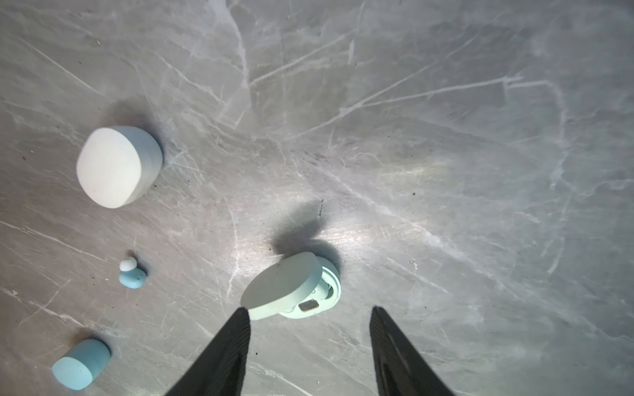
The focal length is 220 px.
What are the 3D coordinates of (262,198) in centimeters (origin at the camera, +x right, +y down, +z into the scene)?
(-3.6, 0.5, 16.7)

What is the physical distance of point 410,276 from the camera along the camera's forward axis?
0.557ft

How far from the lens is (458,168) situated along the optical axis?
0.462 ft

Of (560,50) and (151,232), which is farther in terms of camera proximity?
(151,232)

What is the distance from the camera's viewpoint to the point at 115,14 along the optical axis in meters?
0.14

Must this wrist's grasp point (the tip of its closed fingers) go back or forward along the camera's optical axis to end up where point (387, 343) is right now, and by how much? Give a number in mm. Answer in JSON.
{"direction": "back", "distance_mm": 20}

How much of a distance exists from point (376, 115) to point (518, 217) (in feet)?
0.37

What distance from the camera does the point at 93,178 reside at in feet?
0.50

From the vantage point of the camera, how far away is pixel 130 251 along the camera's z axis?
0.20 metres

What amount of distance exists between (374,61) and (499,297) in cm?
18.1

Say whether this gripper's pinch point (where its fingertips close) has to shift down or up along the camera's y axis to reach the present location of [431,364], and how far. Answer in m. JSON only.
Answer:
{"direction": "down", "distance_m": 0.092}

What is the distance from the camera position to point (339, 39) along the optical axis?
0.13 metres

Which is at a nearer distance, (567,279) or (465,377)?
(567,279)

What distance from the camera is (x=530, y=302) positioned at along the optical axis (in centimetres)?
16.2

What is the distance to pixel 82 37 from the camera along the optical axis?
150 millimetres

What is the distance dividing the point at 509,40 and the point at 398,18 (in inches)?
2.31

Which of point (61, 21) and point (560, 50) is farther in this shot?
point (61, 21)

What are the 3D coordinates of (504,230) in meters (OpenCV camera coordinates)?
(0.131, 0.024, 0.148)

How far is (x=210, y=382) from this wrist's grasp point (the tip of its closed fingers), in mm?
43

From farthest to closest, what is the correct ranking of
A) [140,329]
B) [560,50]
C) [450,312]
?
[140,329], [450,312], [560,50]

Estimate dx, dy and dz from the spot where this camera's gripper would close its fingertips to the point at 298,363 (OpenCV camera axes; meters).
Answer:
(-0.010, 0.108, 0.124)

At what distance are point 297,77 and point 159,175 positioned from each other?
0.13 metres

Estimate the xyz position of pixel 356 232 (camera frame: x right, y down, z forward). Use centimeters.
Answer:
(3.5, 2.9, 16.5)

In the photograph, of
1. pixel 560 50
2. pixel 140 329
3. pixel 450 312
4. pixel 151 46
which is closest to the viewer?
pixel 560 50

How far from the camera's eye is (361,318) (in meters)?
0.19

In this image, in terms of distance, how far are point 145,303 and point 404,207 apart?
26.0 cm

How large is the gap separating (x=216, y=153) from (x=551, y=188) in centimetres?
22.0
